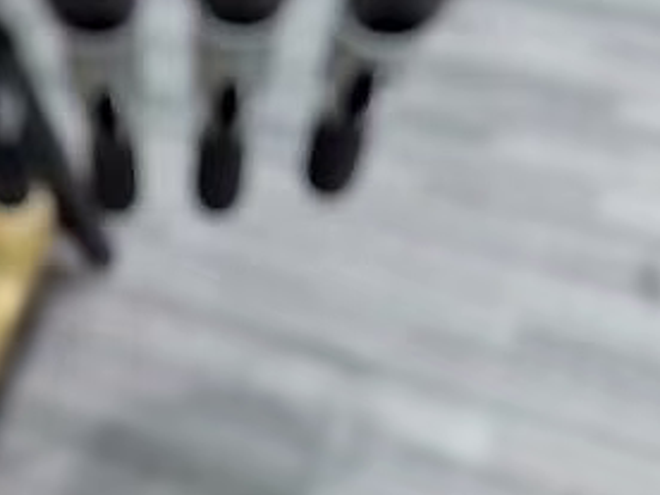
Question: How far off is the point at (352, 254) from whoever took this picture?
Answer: 68.6 centimetres.

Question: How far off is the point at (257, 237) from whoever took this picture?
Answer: 69.0 centimetres.

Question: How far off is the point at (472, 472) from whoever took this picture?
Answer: 61.1 centimetres.

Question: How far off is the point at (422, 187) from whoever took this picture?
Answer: 71.7 centimetres.

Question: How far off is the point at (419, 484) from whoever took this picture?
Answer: 60.4 centimetres.

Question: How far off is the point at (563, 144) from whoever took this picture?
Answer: 74.2 centimetres.

